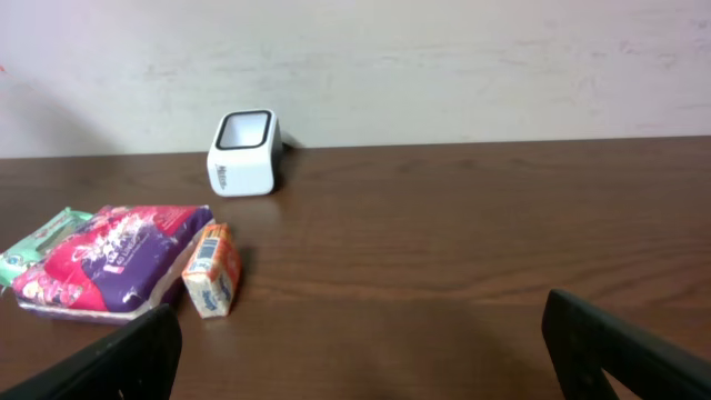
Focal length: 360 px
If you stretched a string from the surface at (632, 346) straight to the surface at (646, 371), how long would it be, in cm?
0.4 centimetres
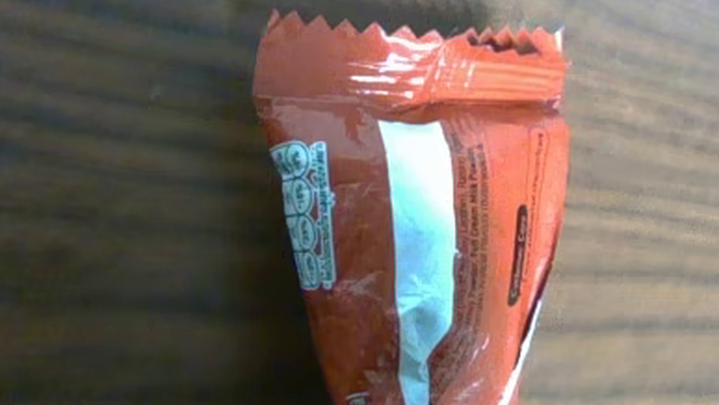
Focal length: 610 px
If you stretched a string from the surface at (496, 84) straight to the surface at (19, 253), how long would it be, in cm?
7.2 centimetres
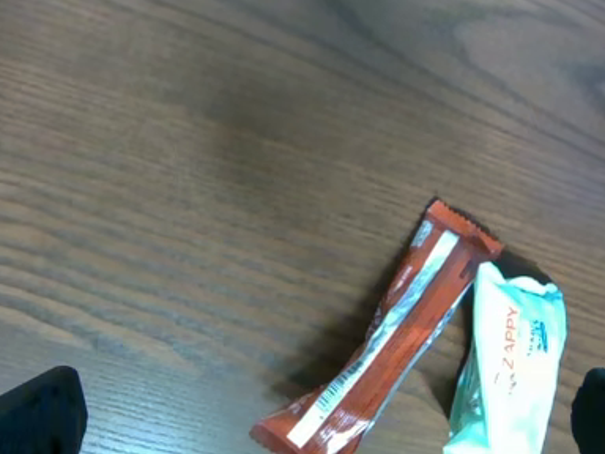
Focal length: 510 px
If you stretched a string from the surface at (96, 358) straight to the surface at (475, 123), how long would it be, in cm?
26.7 centimetres
